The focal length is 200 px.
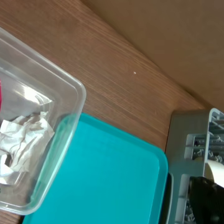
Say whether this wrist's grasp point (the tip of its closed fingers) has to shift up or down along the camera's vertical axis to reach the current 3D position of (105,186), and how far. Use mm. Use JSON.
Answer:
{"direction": "down", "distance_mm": 119}

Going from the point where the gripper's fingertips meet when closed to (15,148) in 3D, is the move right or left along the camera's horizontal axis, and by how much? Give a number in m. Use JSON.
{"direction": "left", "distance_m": 0.134}

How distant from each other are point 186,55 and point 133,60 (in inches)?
4.85

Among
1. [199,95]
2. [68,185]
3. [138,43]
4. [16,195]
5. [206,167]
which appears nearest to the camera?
[16,195]

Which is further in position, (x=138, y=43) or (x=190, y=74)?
(x=190, y=74)

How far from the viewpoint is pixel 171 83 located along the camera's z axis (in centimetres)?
58.1

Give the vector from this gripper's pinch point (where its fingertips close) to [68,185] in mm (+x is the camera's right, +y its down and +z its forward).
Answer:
(-71, 102, 272)

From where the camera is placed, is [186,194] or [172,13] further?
[186,194]

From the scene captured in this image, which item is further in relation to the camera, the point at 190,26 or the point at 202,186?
the point at 190,26

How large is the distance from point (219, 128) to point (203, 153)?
15.9 centimetres

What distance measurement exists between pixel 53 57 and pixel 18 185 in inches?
9.29

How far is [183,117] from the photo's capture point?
534 millimetres

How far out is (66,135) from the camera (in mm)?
275

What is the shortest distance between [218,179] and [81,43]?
0.40 metres

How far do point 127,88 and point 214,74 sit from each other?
0.722ft

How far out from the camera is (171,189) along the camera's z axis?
481 mm

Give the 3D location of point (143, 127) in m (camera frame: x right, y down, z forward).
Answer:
(0.075, 0.038, 0.497)

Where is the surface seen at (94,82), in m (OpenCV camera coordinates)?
(-0.037, -0.063, 0.429)

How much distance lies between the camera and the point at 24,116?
0.33 meters

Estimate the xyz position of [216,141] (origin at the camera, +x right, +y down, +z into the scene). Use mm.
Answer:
(308, 90, 625)

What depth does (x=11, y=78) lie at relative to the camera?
32.9 cm

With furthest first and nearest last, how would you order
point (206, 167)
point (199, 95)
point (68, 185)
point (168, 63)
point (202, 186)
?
point (199, 95)
point (168, 63)
point (206, 167)
point (68, 185)
point (202, 186)

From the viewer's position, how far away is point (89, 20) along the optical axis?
0.44 metres

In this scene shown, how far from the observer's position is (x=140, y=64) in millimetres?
518

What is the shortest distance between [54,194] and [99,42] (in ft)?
1.06

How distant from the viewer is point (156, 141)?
1.702 ft

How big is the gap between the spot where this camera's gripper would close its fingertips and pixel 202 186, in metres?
0.05
